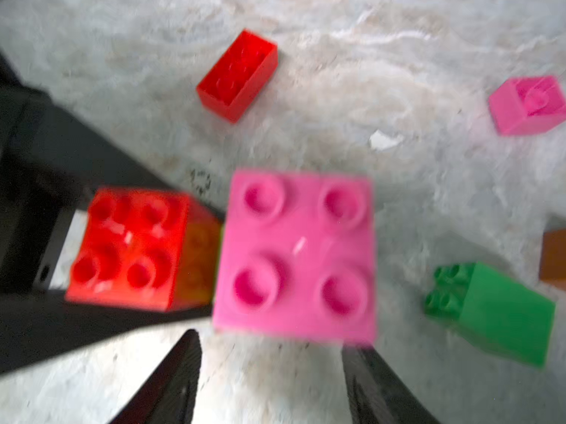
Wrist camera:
Is moving up or moving down in the wrist cam view what aims the gripper at the red brick near 129,250? Answer in a sentence.
In the wrist camera image, pointing straight at the red brick near 129,250 requires the gripper to move up.
If I'm looking through this camera, how far away is the red brick near 129,250? No need to be exact. Answer in a sentence.
The red brick near 129,250 sits 3 inches from the camera.
In this wrist-cam shot, is the red brick near 129,250 right of the fingers?
No
